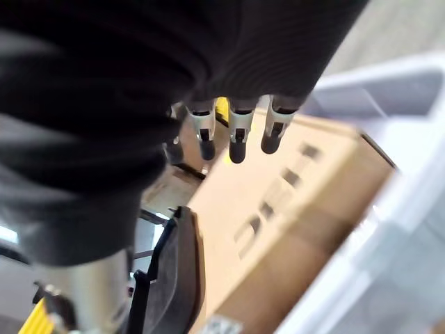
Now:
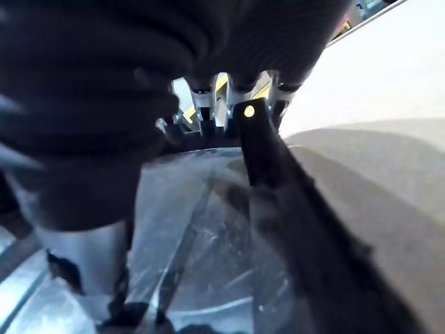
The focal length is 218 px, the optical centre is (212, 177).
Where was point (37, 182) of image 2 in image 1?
on the gripper
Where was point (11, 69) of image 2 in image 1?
on the gripper
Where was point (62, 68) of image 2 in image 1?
on the gripper
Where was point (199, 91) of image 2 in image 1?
on the gripper
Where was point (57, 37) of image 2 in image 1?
on the gripper
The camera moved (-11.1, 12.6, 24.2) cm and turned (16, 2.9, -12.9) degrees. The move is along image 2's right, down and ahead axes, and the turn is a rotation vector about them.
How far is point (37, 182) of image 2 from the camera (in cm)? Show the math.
Same point in image 1: it moves with the camera, so can't triangulate
Depth by eye ≈ 5.4 cm
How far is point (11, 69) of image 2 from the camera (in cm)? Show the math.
Same point in image 1: it moves with the camera, so can't triangulate
Depth by eye ≈ 4.2 cm
